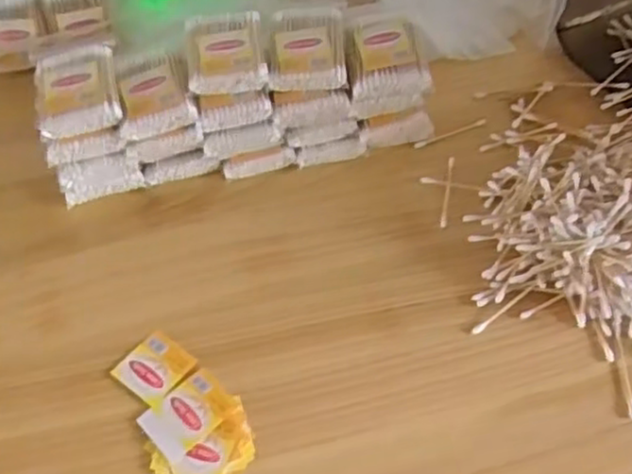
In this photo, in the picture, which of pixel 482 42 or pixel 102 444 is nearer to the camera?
pixel 102 444

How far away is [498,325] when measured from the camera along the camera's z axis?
50.0cm

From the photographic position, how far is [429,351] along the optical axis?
1.593 ft

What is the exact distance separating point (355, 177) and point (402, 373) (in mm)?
170

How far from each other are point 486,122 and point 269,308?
0.843 ft

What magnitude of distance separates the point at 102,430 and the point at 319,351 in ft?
0.482

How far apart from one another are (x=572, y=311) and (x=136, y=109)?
34.5 centimetres

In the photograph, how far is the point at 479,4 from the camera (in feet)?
2.196

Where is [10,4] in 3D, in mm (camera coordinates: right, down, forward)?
(-241, -184, 563)

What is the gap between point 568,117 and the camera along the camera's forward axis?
614mm

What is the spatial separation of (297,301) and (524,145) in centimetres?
23.9

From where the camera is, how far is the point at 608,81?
2.071 feet

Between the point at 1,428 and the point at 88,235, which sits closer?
the point at 1,428

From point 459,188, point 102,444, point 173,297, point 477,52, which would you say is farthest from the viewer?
point 477,52

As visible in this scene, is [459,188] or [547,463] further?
[459,188]

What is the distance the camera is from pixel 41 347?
1.549ft

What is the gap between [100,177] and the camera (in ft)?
1.729

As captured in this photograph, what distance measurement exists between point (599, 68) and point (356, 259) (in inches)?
12.54

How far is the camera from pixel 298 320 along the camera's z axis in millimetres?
495

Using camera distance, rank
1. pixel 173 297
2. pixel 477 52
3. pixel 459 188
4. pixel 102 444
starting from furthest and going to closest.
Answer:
pixel 477 52, pixel 459 188, pixel 173 297, pixel 102 444

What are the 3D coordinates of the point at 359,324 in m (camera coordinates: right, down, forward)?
(0.030, 0.061, 0.495)

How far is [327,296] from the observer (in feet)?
1.656

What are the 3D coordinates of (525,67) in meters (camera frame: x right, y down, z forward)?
(0.192, -0.155, 0.646)
